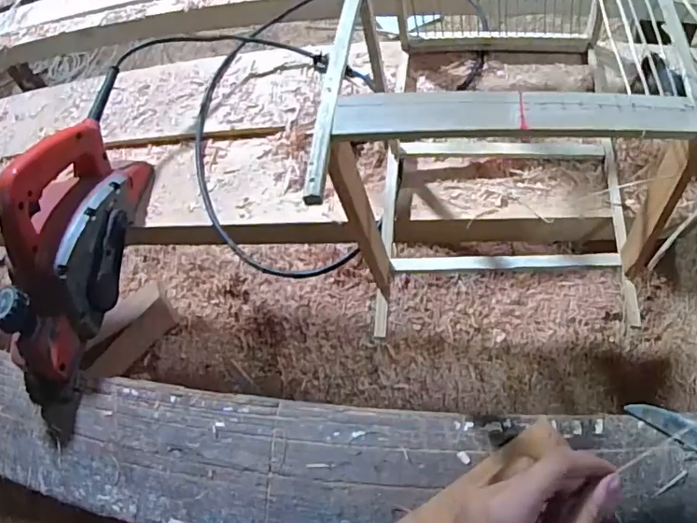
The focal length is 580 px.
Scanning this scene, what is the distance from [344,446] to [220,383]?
0.53 metres

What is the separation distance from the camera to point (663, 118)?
27.1cm

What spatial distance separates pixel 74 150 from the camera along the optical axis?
0.54 m

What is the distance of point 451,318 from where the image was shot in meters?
0.90

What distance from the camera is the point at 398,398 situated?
2.807ft

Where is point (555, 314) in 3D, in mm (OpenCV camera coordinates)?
(331, 88, 881)

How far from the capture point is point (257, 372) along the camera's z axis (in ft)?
2.95

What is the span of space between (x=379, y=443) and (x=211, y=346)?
57.3cm

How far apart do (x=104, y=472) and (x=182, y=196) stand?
0.29m

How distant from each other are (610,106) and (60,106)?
0.75 meters

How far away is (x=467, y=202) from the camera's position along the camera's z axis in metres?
0.52

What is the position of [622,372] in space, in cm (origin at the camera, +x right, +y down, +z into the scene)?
(41.4, 17.8, 80.2)

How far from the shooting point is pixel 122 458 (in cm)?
46.4

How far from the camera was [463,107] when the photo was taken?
292 mm

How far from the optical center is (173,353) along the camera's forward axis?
3.082 feet

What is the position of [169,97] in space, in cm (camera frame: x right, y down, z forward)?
(-23.6, -19.5, 68.1)
